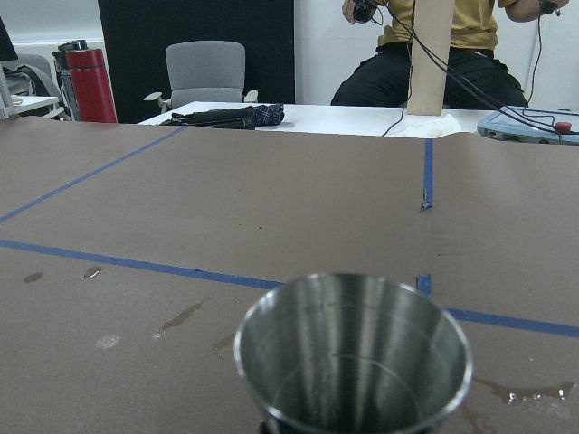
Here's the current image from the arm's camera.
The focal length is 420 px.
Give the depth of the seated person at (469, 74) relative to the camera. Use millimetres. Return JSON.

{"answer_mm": 1358}

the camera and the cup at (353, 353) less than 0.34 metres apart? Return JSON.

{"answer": true}

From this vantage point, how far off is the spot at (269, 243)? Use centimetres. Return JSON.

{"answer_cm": 36.0}

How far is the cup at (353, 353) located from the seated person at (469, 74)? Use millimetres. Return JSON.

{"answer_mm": 1427}

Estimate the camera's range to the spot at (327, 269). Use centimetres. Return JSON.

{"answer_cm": 32.2}

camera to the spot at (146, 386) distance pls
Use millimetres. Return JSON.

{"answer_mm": 226}

